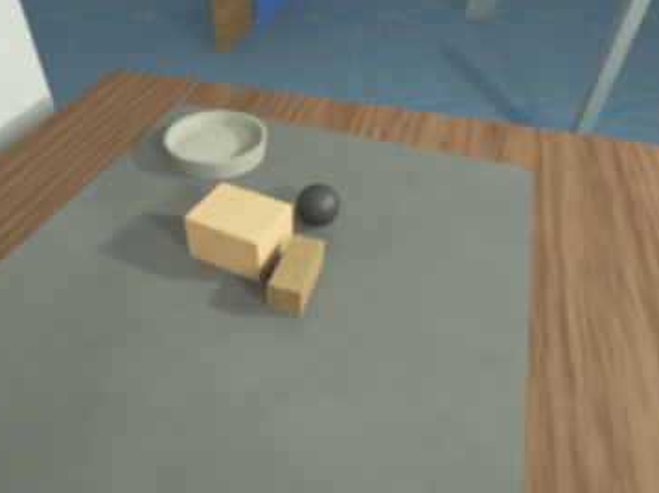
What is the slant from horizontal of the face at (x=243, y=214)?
0°
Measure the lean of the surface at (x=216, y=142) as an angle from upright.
90°
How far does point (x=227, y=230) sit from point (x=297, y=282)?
7.0 centimeters
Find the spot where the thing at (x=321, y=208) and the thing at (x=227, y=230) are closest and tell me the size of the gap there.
1.8 centimeters
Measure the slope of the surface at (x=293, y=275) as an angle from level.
0°
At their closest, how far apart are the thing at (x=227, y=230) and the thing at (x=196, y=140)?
6.5 centimeters
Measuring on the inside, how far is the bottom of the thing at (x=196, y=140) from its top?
1.6 centimeters
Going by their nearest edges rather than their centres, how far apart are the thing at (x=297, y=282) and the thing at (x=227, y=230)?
1.0 centimeters
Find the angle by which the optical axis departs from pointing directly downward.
48°
